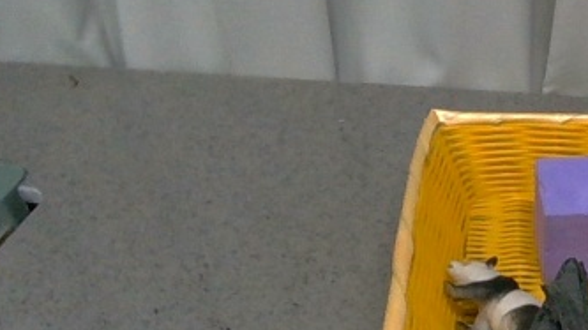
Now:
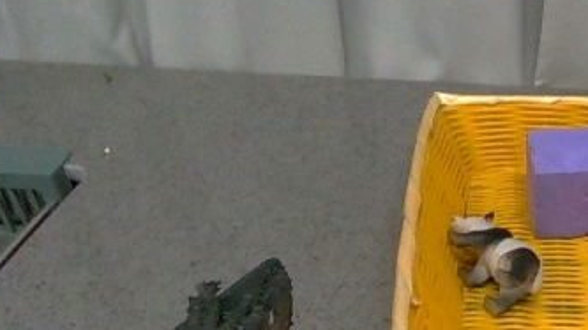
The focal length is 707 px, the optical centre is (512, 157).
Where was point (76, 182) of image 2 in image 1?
[33, 205]
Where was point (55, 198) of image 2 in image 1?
[9, 224]
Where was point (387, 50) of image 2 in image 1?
[381, 52]
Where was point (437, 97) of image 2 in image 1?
[434, 116]
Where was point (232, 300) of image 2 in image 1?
on the gripper
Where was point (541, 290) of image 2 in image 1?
out of view
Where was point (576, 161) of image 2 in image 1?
out of view
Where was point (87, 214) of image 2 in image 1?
[41, 247]
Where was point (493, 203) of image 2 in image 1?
[496, 238]
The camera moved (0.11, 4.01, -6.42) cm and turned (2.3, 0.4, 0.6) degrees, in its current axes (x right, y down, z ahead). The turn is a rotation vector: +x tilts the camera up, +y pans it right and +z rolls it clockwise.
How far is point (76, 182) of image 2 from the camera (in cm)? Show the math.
In image 1: (33, 205)
Lens distortion: too large to triangulate
Depth ≈ 59.6 cm
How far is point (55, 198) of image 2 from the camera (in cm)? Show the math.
In image 1: (9, 224)
Lens distortion: too large to triangulate
Depth ≈ 57.6 cm
